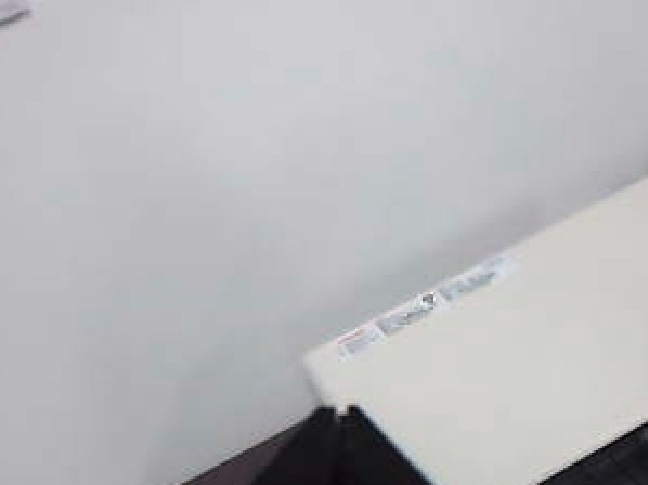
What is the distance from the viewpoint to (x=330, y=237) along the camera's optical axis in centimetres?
88.7

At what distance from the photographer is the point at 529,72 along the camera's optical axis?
34.91 inches

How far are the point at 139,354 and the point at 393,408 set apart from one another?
30.1 cm

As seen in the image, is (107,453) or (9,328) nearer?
(9,328)

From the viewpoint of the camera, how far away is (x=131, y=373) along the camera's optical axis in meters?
0.873

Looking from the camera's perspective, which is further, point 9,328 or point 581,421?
point 9,328

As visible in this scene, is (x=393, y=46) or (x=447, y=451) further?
(x=393, y=46)

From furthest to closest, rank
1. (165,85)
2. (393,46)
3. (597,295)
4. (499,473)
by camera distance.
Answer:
(393,46) > (165,85) > (597,295) > (499,473)

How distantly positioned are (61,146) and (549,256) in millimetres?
376

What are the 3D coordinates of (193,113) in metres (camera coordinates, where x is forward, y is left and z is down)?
(0.780, 0.103, -0.102)

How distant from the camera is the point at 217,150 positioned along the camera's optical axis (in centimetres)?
80.2

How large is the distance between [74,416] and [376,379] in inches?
12.89

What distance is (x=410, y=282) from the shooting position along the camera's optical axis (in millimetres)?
949

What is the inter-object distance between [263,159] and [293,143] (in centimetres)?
2.9

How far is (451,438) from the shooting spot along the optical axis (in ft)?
2.005

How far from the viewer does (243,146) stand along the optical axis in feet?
2.658

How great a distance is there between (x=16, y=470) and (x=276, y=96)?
0.404 m

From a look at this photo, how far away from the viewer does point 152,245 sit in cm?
82.0

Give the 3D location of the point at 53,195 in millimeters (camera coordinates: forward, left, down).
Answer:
(766, 210, -36)

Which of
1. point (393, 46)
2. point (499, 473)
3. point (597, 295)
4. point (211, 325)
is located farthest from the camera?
point (211, 325)

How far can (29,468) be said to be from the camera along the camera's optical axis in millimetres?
880

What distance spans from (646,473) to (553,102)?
13.86 inches

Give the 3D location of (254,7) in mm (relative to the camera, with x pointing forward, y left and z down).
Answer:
(759, 53, -182)
